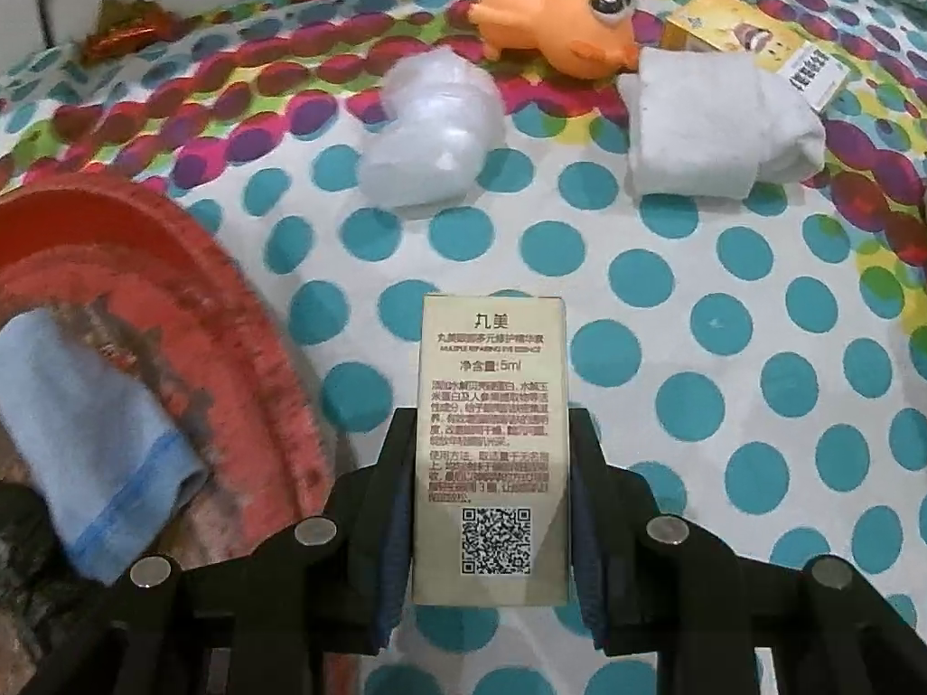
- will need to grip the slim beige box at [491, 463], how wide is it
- 0.028 meters
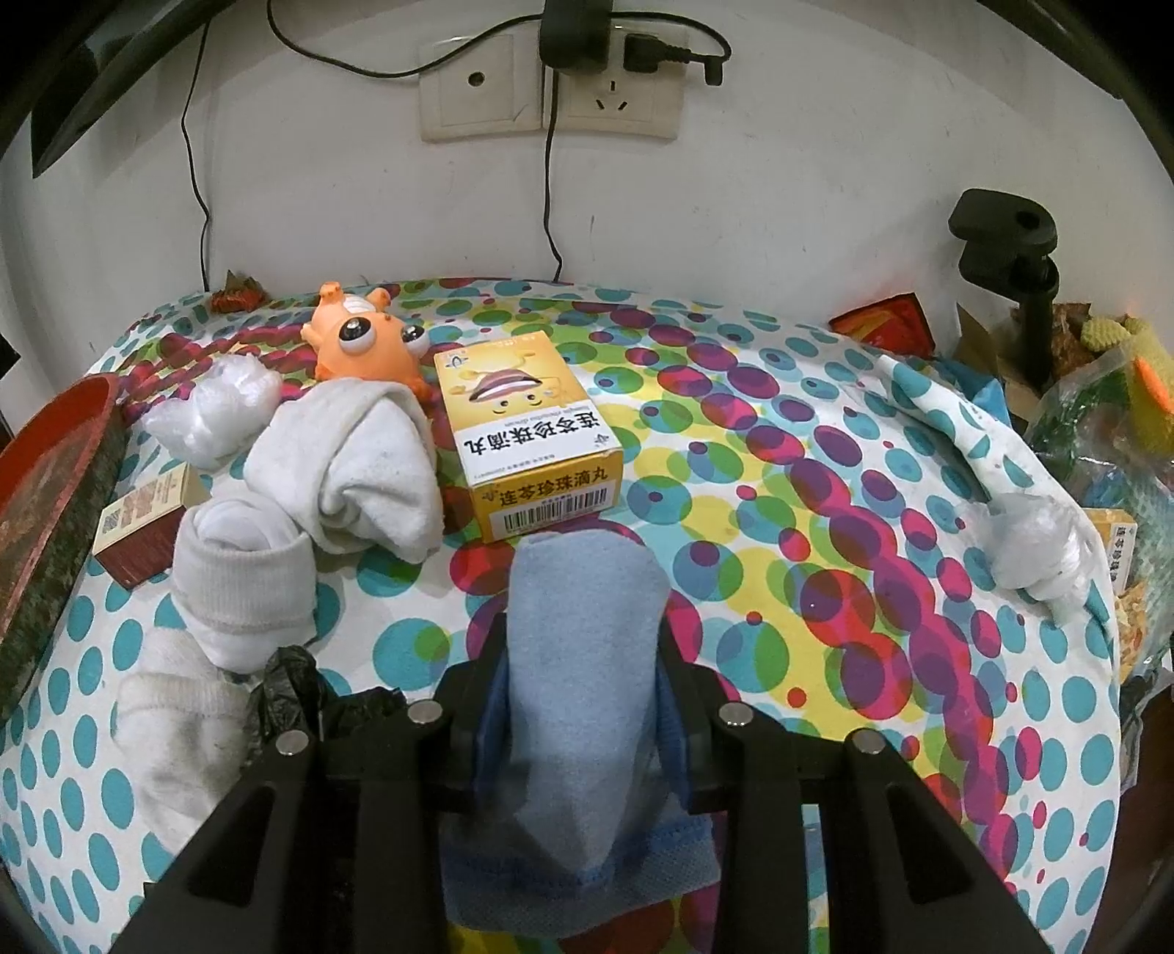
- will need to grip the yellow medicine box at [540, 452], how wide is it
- 0.050 meters
